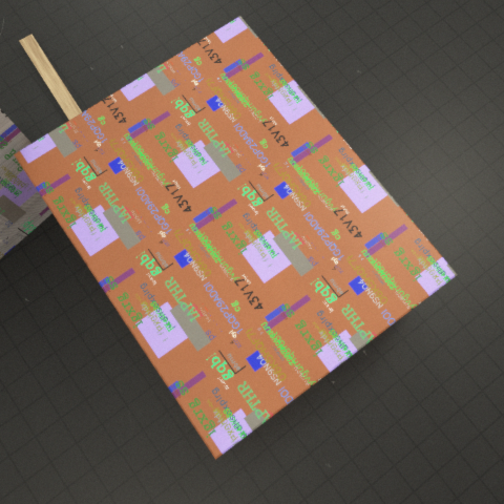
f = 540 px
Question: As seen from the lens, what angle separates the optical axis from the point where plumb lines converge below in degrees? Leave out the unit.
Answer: 15

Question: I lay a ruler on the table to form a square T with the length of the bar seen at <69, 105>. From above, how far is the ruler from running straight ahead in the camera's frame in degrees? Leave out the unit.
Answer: 57

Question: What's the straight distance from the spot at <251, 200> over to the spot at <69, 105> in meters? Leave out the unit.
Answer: 0.180

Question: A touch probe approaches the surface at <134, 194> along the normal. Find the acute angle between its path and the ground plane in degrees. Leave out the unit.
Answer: 90

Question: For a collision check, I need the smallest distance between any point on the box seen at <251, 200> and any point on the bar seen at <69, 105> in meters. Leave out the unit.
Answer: 0.043

